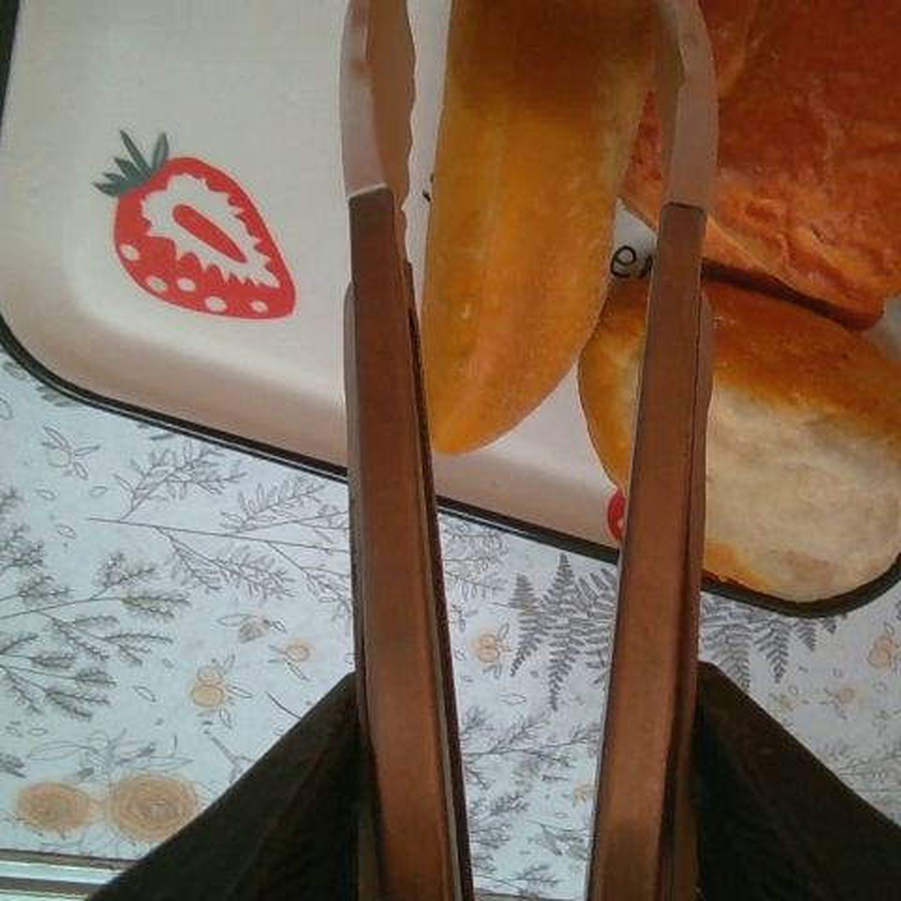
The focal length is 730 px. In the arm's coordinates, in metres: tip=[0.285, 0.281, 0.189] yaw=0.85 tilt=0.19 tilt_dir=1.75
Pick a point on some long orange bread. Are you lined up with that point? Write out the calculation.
Long orange bread: at (545, 83)
Going straight down, the gripper lands at: (528, 702)
Gap right in the picture ~ 0.019 m
Gap up in the picture ~ 0.089 m
Picture right, in the arm's axes = (cos(yaw), sin(yaw)) = (cos(0.85), sin(0.85)) = (0.660, 0.751)
Picture up, in the arm's axes = (-sin(yaw), cos(yaw)) = (-0.751, 0.660)
Move = gap right * picture right + gap up * picture up = 0.019 * (0.660, 0.751) + 0.089 * (-0.751, 0.660) = (-0.054, 0.073) m
New position = tip + move = (0.285, 0.281) + (-0.054, 0.073) = (0.231, 0.354) m
Distance to move = sqrt((-0.054)**2 + 0.073**2) = 0.091 m
Lined up (within 0.02 m)? 0.091 >= 0.02, so no
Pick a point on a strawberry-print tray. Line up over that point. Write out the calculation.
Strawberry-print tray: at (179, 301)
Going straight down, the gripper lands at: (528, 702)
Gap right in the picture ~ -0.093 m
Gap up in the picture ~ 0.036 m
Picture right, in the arm's axes = (cos(yaw), sin(yaw)) = (cos(0.85), sin(0.85)) = (0.660, 0.751)
Picture up, in the arm's axes = (-sin(yaw), cos(yaw)) = (-0.751, 0.660)
Move = gap right * picture right + gap up * picture up = -0.093 * (0.660, 0.751) + 0.036 * (-0.751, 0.660) = (-0.088, -0.046) m
New position = tip + move = (0.285, 0.281) + (-0.088, -0.046) = (0.197, 0.235) m
Distance to move = sqrt((-0.088)**2 + (-0.046)**2) = 0.099 m
Lined up to begin with (within 0.02 m)? 0.099 >= 0.02, so no
